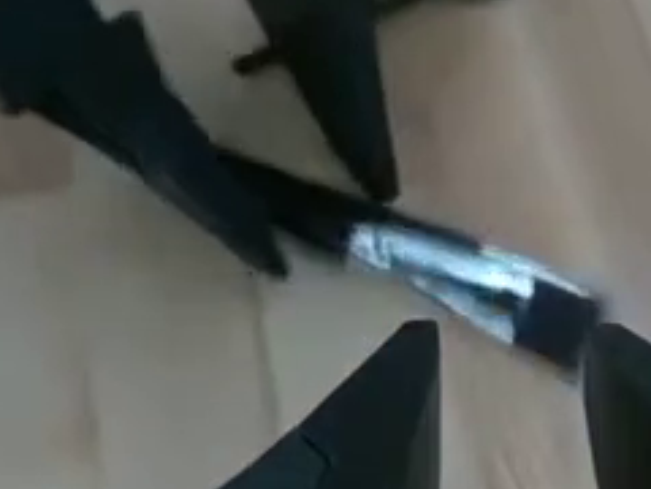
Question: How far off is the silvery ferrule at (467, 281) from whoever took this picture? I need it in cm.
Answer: 21.9 cm

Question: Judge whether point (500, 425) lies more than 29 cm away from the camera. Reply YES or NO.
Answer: NO

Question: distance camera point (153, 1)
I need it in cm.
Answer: 26.1 cm

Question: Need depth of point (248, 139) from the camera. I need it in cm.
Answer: 24.2 cm

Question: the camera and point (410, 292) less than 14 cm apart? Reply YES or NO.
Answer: NO

